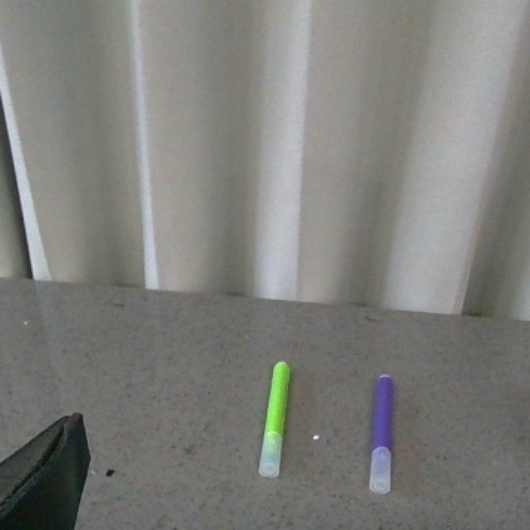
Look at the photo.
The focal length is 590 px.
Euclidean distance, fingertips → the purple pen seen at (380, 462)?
37.9 centimeters
